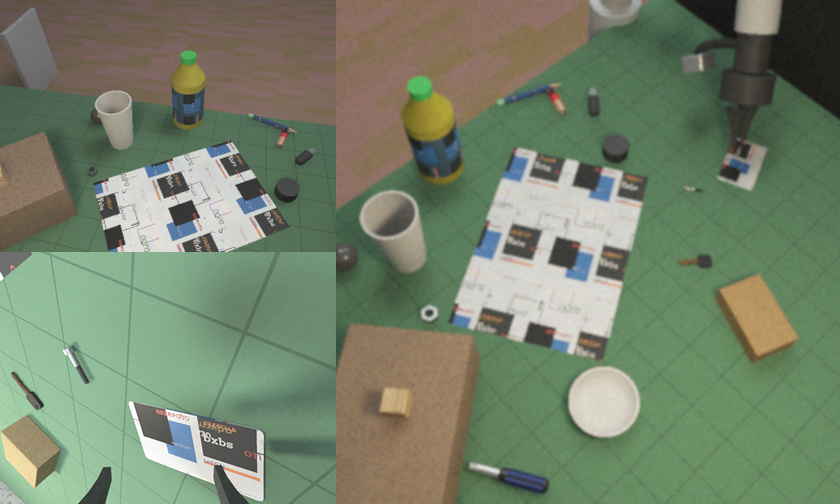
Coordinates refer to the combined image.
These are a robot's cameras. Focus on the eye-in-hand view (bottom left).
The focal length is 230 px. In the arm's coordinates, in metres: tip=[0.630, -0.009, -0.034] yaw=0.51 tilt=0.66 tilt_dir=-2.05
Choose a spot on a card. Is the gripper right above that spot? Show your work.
Card: at (202, 446)
Where the gripper would land if lowered straight down: (192, 428)
Offset right in the image ≈ 0.007 m
Offset up in the image ≈ -0.011 m
Image right, in the arm's axes = (cos(yaw), sin(yaw)) = (cos(0.51), sin(0.51)) = (0.873, 0.488)
Image up, in the arm's axes = (-sin(yaw), cos(yaw)) = (-0.488, 0.873)
Move = offset right × image right + offset up × image up = 0.007 × (0.873, 0.488) + (-0.011) × (-0.488, 0.873) = (0.011, -0.006) m
New position = tip + move = (0.630, -0.009) + (0.011, -0.006) = (0.641, -0.015) m
Distance to move = √(0.011² + (-0.006)²) = 0.013 m
Lined up (within 0.02 m)? 0.013 < 0.02, so yes
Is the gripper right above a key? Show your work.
Key: at (29, 394)
Where the gripper would land if lowered straight down: (192, 428)
Offset right in the image ≈ -0.180 m
Offset up in the image ≈ -0.049 m (measured in the arm's xy plane; from this camera angle, the point appears above the landing spot)
Image right, in the arm's axes = (cos(yaw), sin(yaw)) = (cos(0.51), sin(0.51)) = (0.873, 0.488)
Image up, in the arm's axes = (-sin(yaw), cos(yaw)) = (-0.488, 0.873)
Move = offset right × image right + offset up × image up = -0.180 × (0.873, 0.488) + (-0.049) × (-0.488, 0.873) = (-0.133, -0.131) m
New position = tip + move = (0.630, -0.009) + (-0.133, -0.131) = (0.497, -0.140) m
Distance to move = √((-0.133)² + (-0.131)²) = 0.187 m
Lined up (within 0.02 m)? 0.187 ≥ 0.02, so no
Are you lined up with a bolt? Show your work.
Bolt: at (76, 362)
Where the gripper would land if lowered straight down: (192, 428)
Offset right in the image ≈ -0.089 m
Offset up in the image ≈ 0.018 m
Image right, in the arm's axes = (cos(yaw), sin(yaw)) = (cos(0.51), sin(0.51)) = (0.873, 0.488)
Image up, in the arm's axes = (-sin(yaw), cos(yaw)) = (-0.488, 0.873)
Move = offset right × image right + offset up × image up = -0.089 × (0.873, 0.488) + 0.018 × (-0.488, 0.873) = (-0.086, -0.028) m
New position = tip + move = (0.630, -0.009) + (-0.086, -0.028) = (0.544, -0.037) m
Distance to move = √((-0.086)² + (-0.028)²) = 0.090 m
Lined up (within 0.02 m)? 0.090 ≥ 0.02, so no
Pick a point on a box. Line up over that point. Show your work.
Box: at (29, 450)
Where the gripper would land if lowered straight down: (192, 428)
Offset right in the image ≈ -0.187 m
Offset up in the image ≈ -0.122 m
Image right, in the arm's axes = (cos(yaw), sin(yaw)) = (cos(0.51), sin(0.51)) = (0.873, 0.488)
Image up, in the arm's axes = (-sin(yaw), cos(yaw)) = (-0.488, 0.873)
Move = offset right × image right + offset up × image up = -0.187 × (0.873, 0.488) + (-0.122) × (-0.488, 0.873) = (-0.104, -0.198) m
New position = tip + move = (0.630, -0.009) + (-0.104, -0.198) = (0.526, -0.207) m
Distance to move = √((-0.104)² + (-0.198)²) = 0.224 m
Lined up to begin with (within 0.02 m)? 0.224 ≥ 0.02, so no
